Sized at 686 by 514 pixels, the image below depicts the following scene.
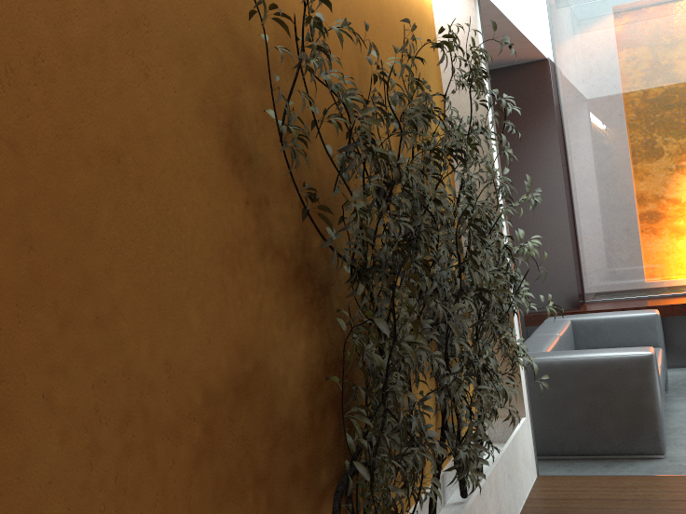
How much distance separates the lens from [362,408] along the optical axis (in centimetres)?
243

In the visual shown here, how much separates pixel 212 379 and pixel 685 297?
261 inches

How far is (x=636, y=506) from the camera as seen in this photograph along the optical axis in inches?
173

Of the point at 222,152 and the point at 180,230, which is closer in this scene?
the point at 180,230

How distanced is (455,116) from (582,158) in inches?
164

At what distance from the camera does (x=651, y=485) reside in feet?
15.3

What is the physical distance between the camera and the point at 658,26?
788 centimetres

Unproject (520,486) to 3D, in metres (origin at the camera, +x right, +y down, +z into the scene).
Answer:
(0.97, 1.26, 4.58)

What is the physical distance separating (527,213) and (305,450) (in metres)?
5.71

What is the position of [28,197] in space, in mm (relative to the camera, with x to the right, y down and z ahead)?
(-639, -120, 1662)

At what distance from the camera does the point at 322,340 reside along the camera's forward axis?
9.64 ft

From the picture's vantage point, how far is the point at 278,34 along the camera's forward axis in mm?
2863

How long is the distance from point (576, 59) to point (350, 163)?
237 inches

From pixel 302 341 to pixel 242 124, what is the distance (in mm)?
755

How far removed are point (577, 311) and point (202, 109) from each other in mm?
6132

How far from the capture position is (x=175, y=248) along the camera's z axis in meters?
2.14

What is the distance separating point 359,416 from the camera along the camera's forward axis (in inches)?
95.9

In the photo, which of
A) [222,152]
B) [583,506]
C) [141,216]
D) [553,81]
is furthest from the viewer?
[553,81]

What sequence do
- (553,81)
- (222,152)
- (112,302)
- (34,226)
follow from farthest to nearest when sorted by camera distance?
(553,81)
(222,152)
(112,302)
(34,226)

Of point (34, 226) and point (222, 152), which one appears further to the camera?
point (222, 152)

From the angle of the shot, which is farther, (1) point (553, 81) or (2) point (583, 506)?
(1) point (553, 81)

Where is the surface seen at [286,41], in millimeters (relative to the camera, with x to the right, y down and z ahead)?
(-201, -768, 2923)

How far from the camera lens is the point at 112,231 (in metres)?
1.90
